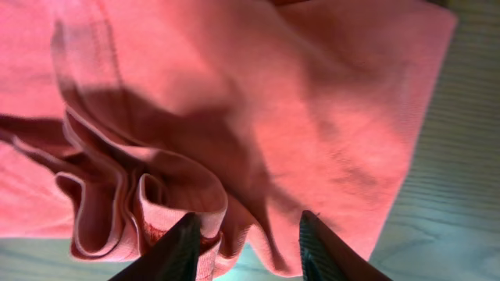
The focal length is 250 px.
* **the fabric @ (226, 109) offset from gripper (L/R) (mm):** left by 12
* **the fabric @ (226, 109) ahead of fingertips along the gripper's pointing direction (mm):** 66
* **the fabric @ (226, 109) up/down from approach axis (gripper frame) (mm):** up by 27
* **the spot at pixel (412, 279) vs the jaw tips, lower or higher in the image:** lower
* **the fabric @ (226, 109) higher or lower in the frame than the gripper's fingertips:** higher
